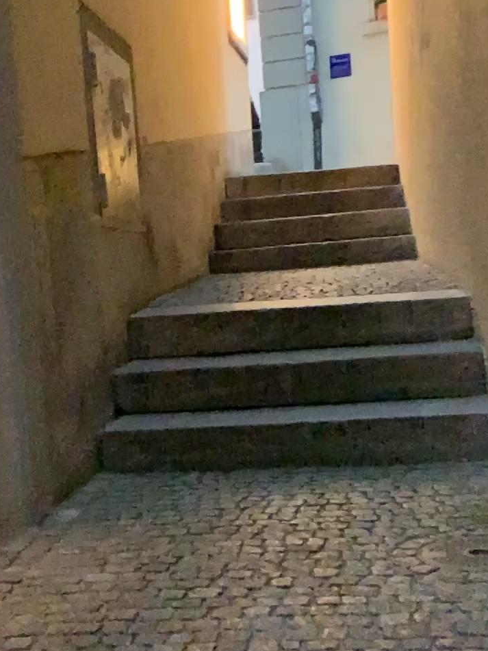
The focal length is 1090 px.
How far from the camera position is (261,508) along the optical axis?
3.09 m

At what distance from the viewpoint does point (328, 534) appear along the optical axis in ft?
9.10

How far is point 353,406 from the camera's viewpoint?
3880 millimetres

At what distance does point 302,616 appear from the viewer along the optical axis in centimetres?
217

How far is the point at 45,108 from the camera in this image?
3.48 metres

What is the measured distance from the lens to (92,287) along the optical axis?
3855 mm

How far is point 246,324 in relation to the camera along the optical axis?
14.7 ft

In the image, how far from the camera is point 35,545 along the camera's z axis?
286 cm
